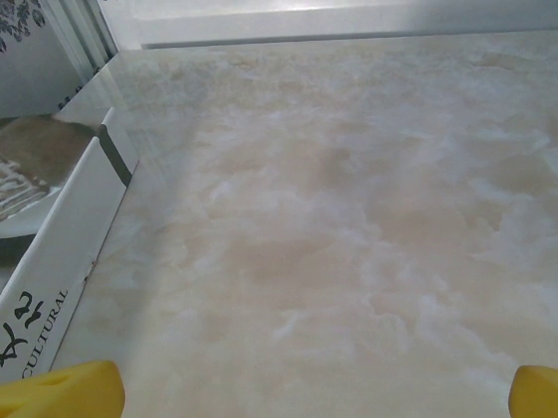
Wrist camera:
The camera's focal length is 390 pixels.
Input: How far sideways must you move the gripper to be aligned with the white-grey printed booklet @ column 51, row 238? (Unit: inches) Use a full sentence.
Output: The lateral move that lines the hand up with the white-grey printed booklet @ column 51, row 238 is 4.8 in to the left.
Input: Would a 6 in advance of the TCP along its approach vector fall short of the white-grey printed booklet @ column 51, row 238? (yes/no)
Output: no
